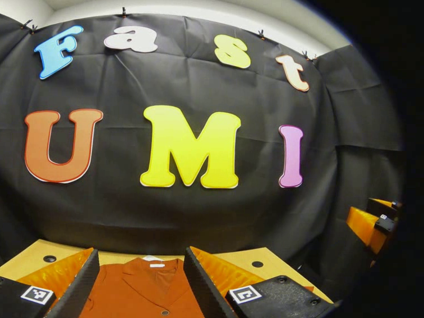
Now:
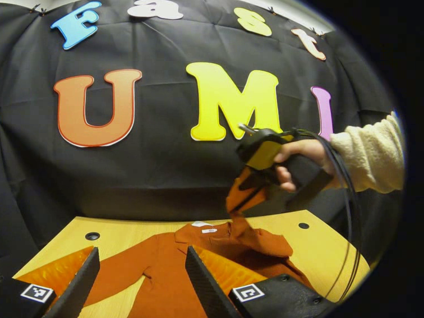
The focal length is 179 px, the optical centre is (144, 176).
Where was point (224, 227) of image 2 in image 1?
[172, 263]
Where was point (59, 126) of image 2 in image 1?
[25, 158]
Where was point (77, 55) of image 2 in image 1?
[50, 87]
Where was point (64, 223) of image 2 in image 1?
[28, 243]
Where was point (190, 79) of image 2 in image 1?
[146, 124]
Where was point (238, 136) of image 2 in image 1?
[188, 183]
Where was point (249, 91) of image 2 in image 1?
[205, 136]
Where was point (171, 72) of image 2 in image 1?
[130, 115]
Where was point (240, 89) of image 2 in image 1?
[196, 134]
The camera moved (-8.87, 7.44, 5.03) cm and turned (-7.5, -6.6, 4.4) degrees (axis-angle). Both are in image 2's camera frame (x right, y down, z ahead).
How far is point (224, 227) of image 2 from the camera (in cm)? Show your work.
In image 1: (172, 263)
Lens distortion: too large to triangulate
Depth by eye ~ 57.2 cm
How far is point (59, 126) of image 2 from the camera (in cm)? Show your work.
In image 1: (25, 158)
Lens distortion: too large to triangulate
Depth by eye ~ 54.6 cm
